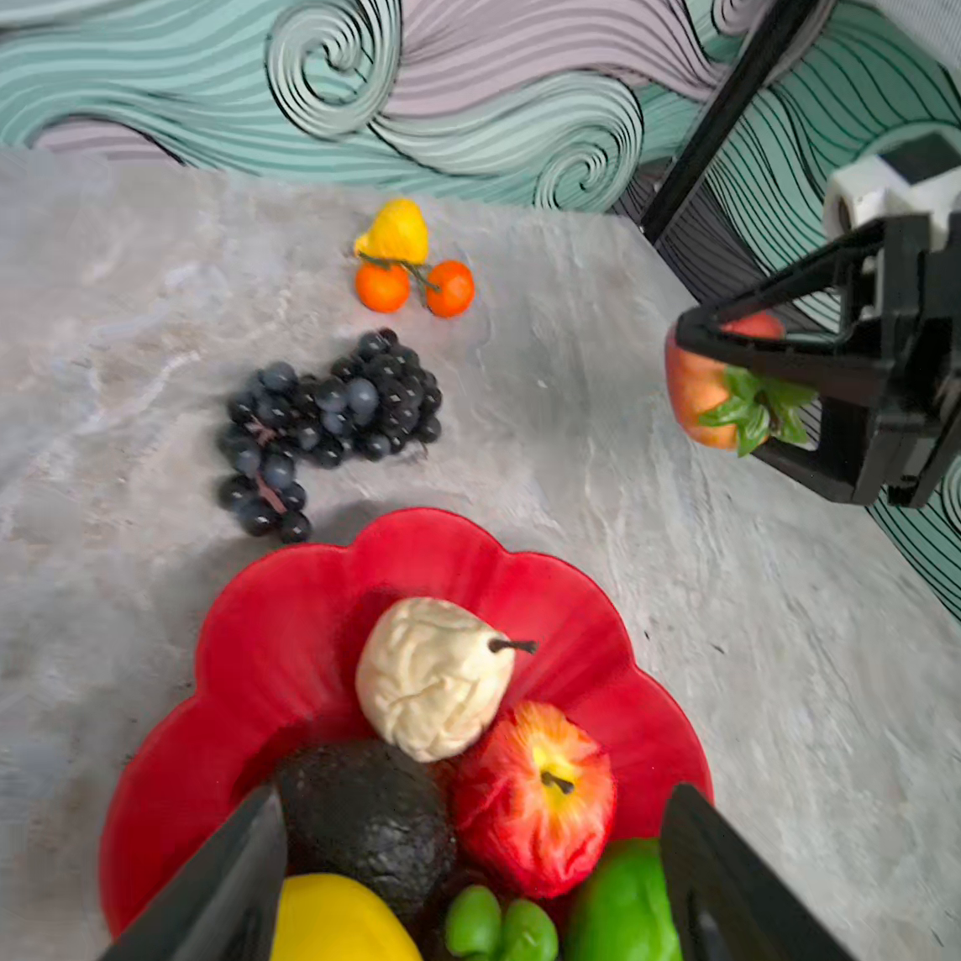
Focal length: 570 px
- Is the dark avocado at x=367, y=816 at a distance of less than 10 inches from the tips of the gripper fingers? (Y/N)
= Y
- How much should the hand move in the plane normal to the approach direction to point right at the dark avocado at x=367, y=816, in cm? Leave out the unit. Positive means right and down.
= [-4, 11]
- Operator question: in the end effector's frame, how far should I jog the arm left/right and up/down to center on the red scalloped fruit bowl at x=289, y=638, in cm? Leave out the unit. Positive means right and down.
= [-8, 9]
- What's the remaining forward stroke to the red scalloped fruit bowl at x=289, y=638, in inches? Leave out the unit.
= 5
